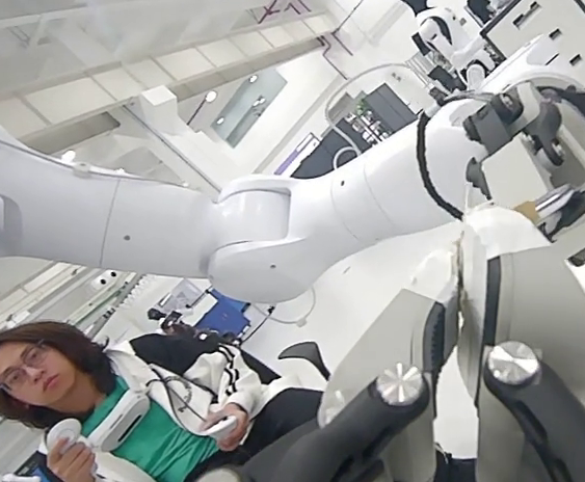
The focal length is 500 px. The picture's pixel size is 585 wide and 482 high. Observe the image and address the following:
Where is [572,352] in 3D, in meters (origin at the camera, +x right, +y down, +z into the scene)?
(0.051, 0.021, 0.083)

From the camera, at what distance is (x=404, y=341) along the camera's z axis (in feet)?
0.309

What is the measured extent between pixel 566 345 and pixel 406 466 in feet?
0.120

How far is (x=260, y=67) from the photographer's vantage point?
5.768 m

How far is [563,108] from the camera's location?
241 millimetres

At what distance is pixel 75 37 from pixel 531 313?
5.311m

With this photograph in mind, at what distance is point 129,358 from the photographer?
169.4 cm

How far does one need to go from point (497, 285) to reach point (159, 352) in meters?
1.755

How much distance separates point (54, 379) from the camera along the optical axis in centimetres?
151.4

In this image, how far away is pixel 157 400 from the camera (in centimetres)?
162.1

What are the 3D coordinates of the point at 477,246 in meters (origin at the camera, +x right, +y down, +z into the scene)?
(0.038, 0.001, 0.097)

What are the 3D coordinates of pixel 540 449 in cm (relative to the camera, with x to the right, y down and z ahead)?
(3.6, 3.1, 6.7)

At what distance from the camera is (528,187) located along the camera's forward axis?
215 millimetres

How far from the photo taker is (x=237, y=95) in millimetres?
5660

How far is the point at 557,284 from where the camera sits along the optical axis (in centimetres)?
8.4
